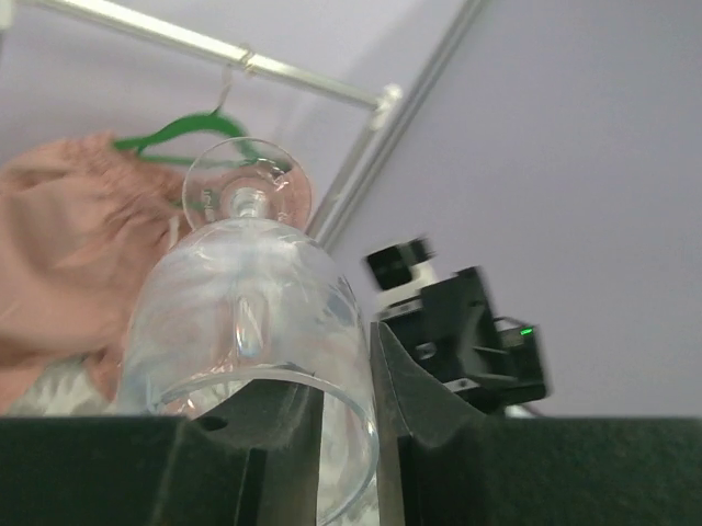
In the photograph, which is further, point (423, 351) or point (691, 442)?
point (423, 351)

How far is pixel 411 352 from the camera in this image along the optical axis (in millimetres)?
410

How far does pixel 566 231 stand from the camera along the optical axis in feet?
2.773

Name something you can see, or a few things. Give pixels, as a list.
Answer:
- wine glass (250, 290)

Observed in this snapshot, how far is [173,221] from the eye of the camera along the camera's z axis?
565 mm

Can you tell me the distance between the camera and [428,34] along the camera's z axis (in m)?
0.919

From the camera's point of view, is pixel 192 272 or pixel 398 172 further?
pixel 398 172

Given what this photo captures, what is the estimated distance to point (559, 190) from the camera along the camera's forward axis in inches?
33.38

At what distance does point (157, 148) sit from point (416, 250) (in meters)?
0.309

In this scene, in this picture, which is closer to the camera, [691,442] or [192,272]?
[691,442]

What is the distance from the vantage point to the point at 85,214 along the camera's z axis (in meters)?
0.490

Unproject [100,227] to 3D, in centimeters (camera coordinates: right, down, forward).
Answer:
(-27.3, -3.9, 51.5)

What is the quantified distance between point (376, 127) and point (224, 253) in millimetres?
621

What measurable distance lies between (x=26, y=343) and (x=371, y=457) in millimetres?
618

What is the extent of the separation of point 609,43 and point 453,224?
1.357 feet

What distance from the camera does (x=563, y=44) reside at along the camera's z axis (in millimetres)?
825

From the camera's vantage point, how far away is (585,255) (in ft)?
2.718

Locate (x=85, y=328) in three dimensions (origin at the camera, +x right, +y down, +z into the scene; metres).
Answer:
(-0.358, 0.088, 0.634)
